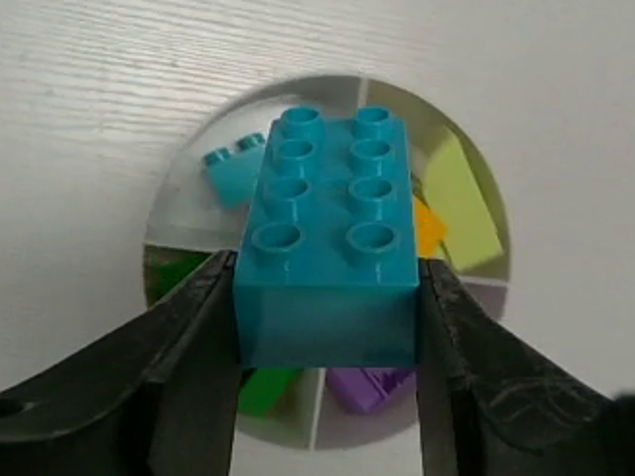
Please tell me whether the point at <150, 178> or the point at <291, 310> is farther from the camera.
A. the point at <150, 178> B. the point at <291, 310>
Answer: A
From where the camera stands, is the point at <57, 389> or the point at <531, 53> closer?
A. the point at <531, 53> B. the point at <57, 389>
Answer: B
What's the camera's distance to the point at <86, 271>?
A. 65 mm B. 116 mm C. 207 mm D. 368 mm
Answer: D
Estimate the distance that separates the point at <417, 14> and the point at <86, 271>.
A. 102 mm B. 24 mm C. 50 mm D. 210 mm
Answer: D
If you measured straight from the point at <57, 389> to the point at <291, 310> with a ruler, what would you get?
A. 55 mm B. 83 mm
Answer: A
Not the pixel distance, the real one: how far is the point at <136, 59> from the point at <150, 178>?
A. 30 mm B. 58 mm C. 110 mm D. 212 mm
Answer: B
